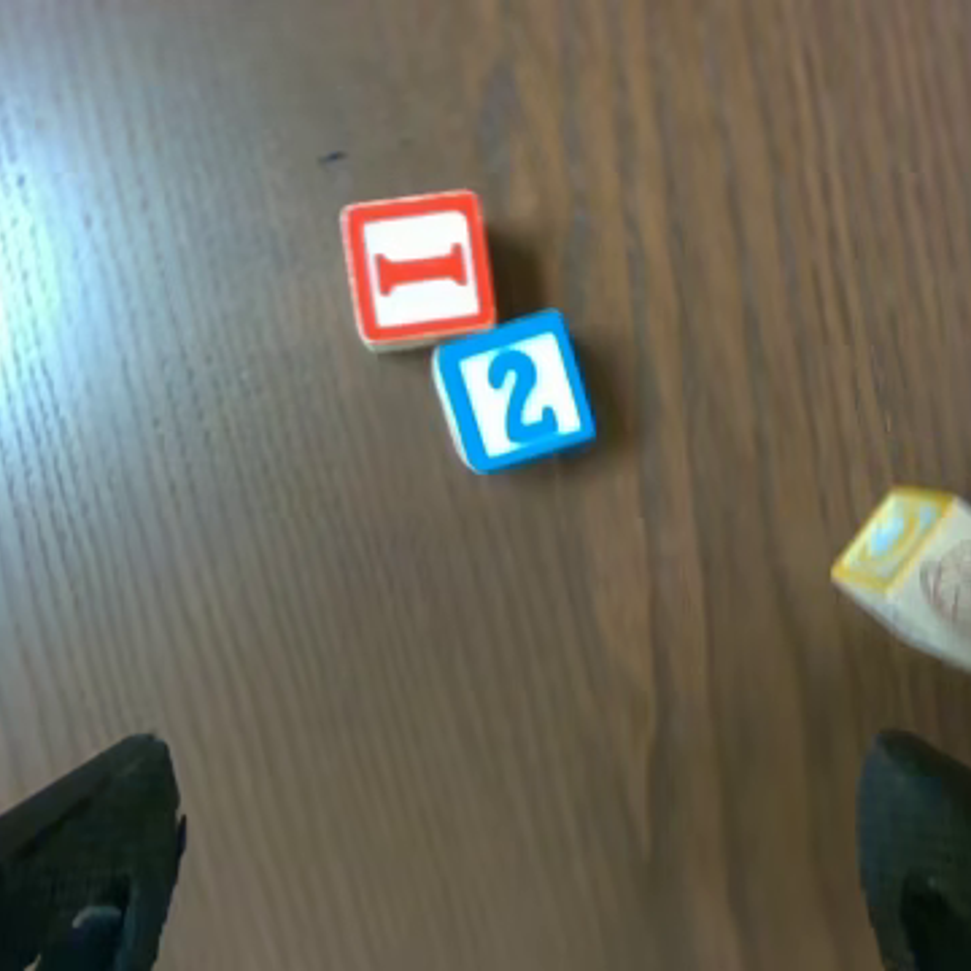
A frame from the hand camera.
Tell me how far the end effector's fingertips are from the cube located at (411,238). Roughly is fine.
13 cm.
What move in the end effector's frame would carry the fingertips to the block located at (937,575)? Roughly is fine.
Right 10 cm, down 4 cm, forward 11 cm.
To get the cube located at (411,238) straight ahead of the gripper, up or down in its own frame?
Up.
